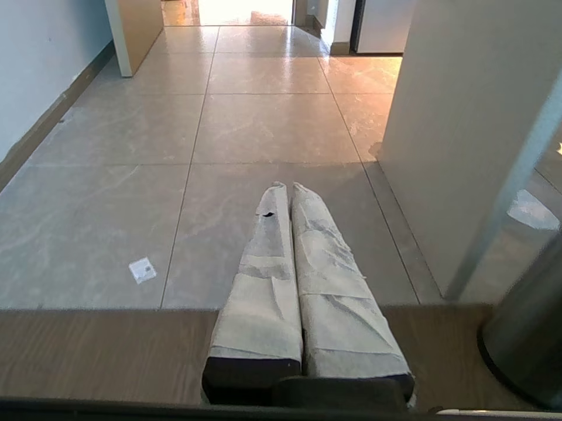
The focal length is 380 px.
Question: Find the distance between the surface at (382, 110) and the camera. Use feet. Just the number.
Answer: 5.8

Question: Out of the surface at (332, 78) and the surface at (414, 204), which one is the farther away?
Answer: surface at (332, 78)

Question: Relative to the camera, is the surface at (245, 126) farther off than the surface at (111, 209)? Write 1 for yes and 0 for no.
Answer: 1

Question: How far away does the surface at (25, 133) sit from the point where this was shot? Use feet. Just the number.
Answer: 4.4

Question: camera to the surface at (515, 74) distance pls
Use feet. Just the number.
Answer: 2.3

